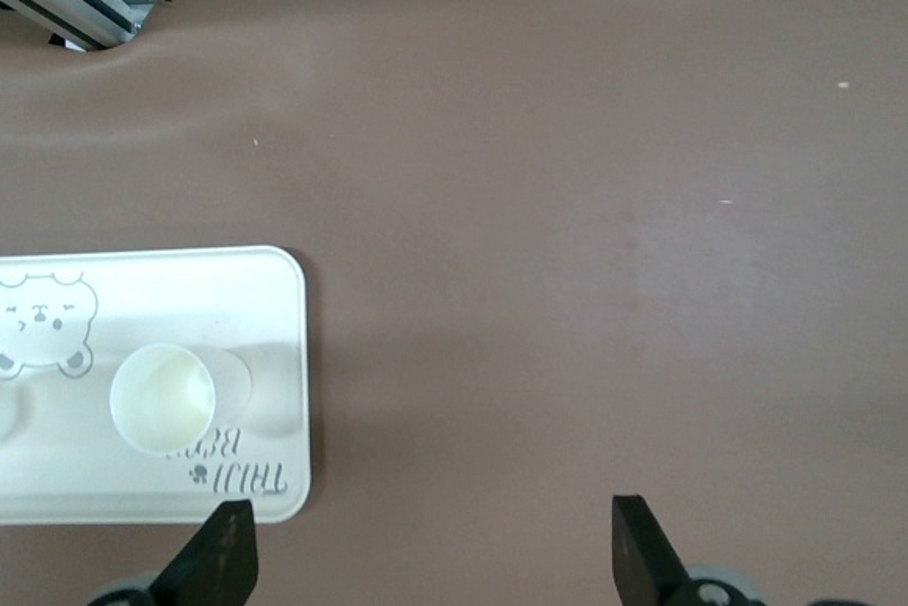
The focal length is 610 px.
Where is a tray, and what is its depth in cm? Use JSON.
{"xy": [64, 465], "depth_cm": 50.5}
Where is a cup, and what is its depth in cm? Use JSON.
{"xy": [172, 390], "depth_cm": 48.0}
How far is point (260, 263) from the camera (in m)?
0.49
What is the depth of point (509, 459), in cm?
47.7
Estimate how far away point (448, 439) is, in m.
0.48
